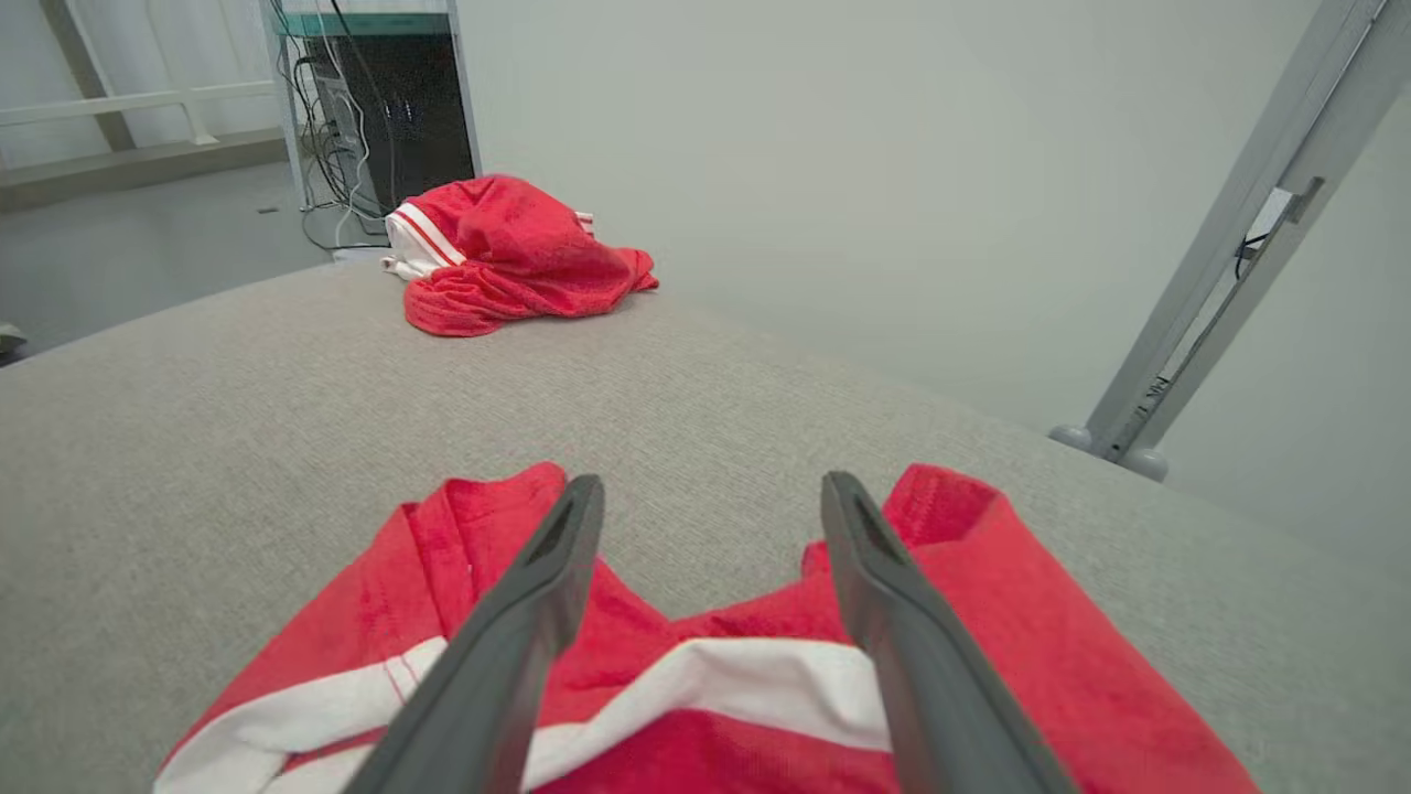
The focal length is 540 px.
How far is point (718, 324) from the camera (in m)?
0.418
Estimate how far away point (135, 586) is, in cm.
19.9
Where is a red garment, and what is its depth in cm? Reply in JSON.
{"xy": [531, 268], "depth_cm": 36.2}
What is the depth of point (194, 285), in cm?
160.3
